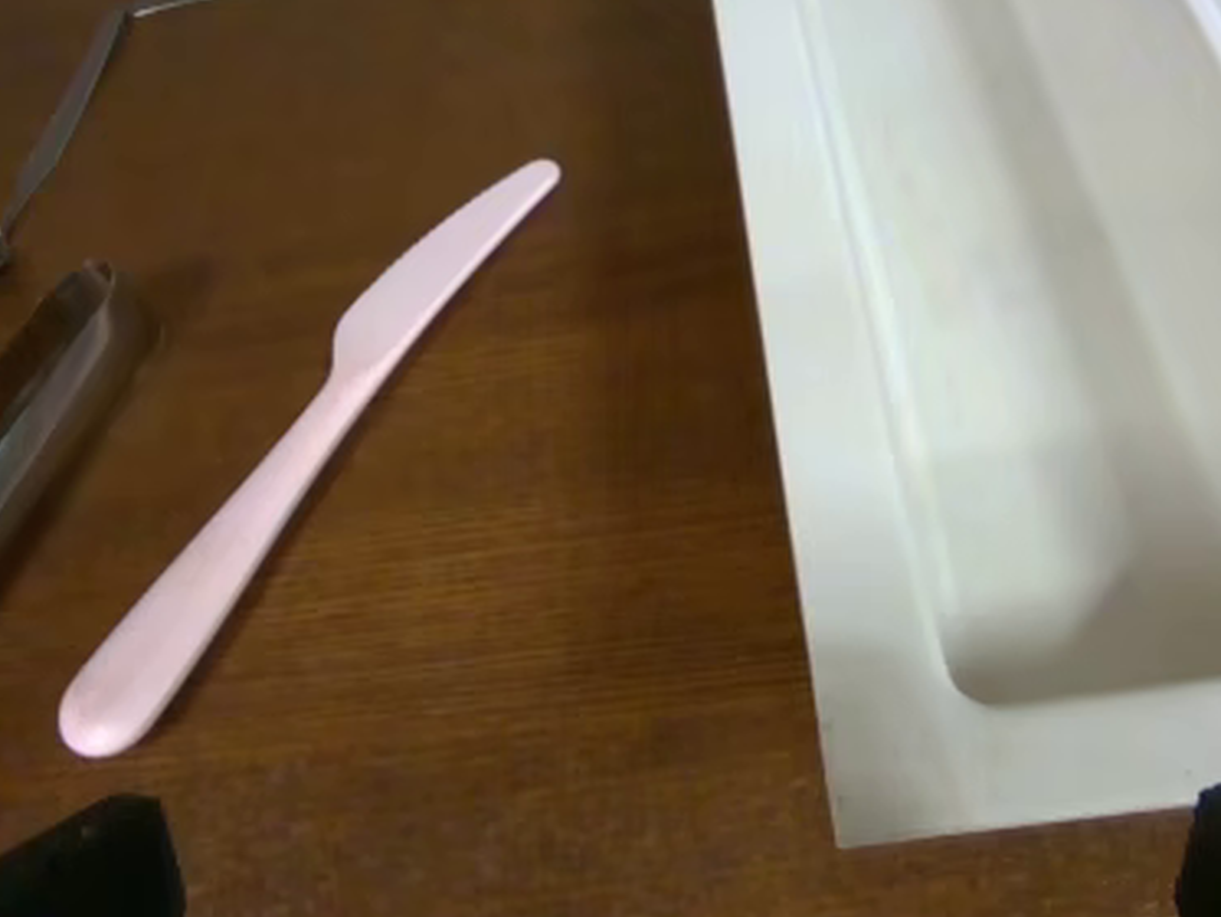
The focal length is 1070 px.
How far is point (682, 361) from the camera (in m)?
0.24
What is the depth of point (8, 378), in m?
0.25
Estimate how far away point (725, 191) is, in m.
0.27
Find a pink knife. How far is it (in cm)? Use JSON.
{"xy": [112, 702], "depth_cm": 21.5}
